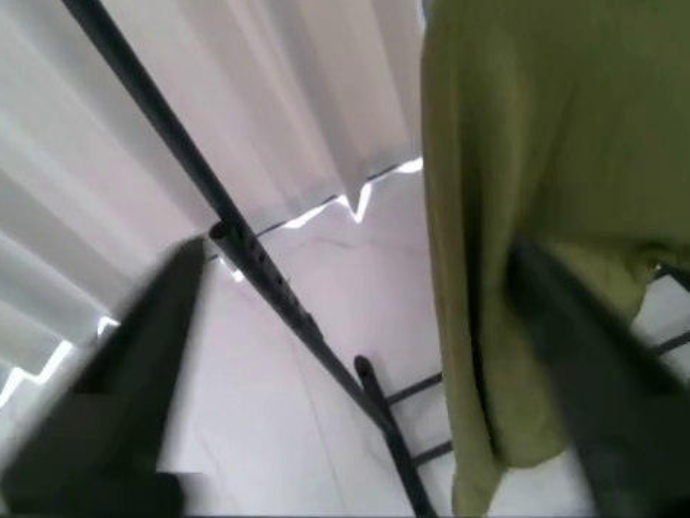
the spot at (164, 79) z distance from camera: 1.07 m
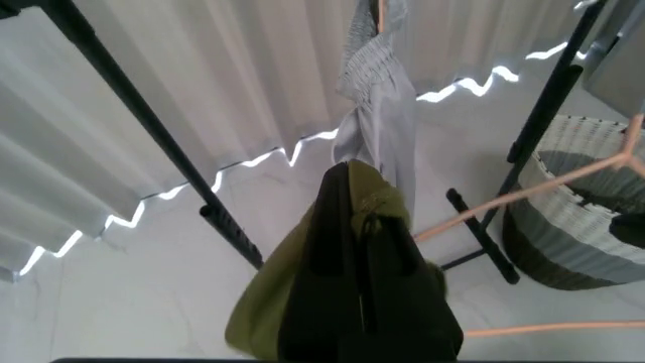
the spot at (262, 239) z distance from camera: 1.36 m
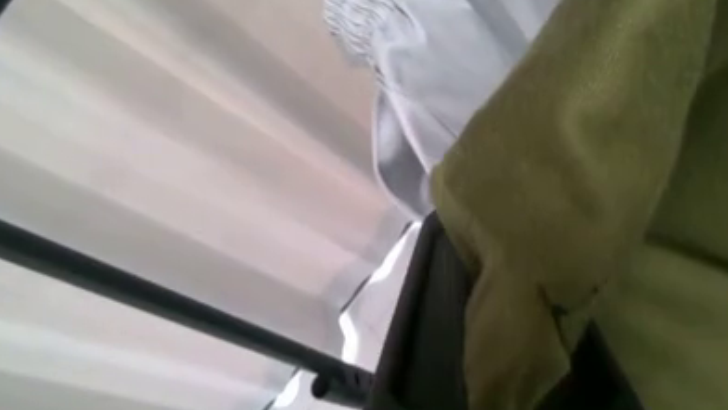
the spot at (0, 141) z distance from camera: 1.05 m
